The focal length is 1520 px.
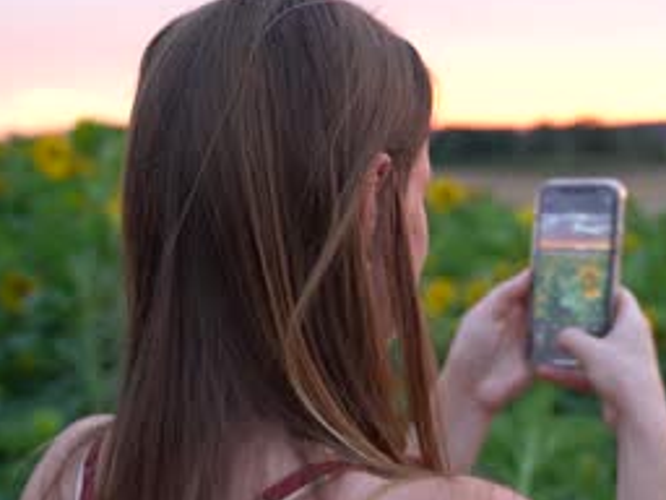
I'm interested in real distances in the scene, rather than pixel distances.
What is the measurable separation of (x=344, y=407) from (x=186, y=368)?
14 centimetres

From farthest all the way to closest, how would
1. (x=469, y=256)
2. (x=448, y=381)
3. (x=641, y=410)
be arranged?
1. (x=469, y=256)
2. (x=448, y=381)
3. (x=641, y=410)

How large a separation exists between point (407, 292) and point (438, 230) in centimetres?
457

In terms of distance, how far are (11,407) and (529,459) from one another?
5.52 ft

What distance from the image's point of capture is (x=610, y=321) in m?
1.63

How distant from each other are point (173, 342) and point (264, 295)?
0.29 feet

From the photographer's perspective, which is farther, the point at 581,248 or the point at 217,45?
the point at 581,248

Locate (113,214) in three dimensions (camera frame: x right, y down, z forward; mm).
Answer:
(-579, -94, 4124)

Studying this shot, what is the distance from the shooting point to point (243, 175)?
3.97 feet

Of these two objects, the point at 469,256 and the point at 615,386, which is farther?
the point at 469,256

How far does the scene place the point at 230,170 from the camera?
1.22 metres

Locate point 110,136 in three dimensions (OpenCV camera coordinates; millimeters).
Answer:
(-728, -374, 5121)

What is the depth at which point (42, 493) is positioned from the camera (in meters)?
1.42

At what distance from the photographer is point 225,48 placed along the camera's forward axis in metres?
1.24

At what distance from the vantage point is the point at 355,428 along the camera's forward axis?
4.15ft

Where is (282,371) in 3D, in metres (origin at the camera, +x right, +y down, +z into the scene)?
(-0.04, 0.10, 1.24)

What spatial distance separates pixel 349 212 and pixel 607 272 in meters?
0.51

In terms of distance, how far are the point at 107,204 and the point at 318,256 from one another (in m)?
3.04

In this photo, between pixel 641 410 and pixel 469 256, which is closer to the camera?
pixel 641 410

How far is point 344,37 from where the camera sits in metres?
1.26

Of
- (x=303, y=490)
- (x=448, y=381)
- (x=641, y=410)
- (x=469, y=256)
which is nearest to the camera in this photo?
(x=303, y=490)

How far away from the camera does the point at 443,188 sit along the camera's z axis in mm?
5758

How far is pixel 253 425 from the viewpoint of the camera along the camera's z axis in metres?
1.24
